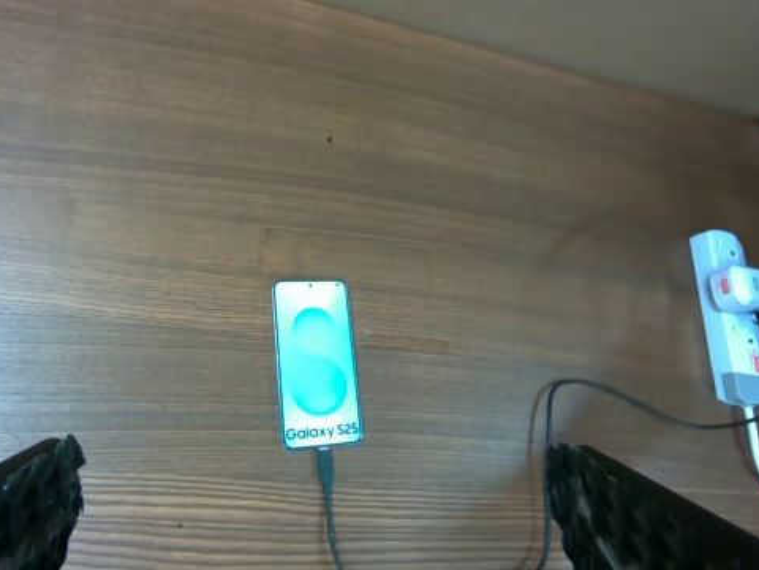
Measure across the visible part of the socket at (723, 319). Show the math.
Physical span: about 5.4 cm
Edge pixels: (704, 323), (753, 314)
Span in pixels = sqrt((753 - 704)^2 + (323 - 314)^2) = 50 px
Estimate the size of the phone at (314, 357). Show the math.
Physical span: about 14.5 cm
Edge pixels: (307, 280), (323, 445)
Span in pixels = sqrt((323 - 307)^2 + (445 - 280)^2) = 166 px
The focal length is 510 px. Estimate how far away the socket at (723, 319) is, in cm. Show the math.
Depth = focal length * physical span / span in pixels = 510 * 5.4 / 50 = 55.1 cm
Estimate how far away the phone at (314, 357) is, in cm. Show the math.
Depth = focal length * physical span / span in pixels = 510 * 14.5 / 166 = 44.5 cm
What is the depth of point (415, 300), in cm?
50.0
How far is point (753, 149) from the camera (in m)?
0.717
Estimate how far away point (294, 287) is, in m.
0.465
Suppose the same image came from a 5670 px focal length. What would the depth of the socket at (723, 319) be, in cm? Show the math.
Depth = focal length * physical span / span in pixels = 5670 * 5.4 / 50 = 612.4 cm
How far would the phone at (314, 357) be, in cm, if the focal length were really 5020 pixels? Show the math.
Depth = focal length * physical span / span in pixels = 5020 * 14.5 / 166 = 438.5 cm
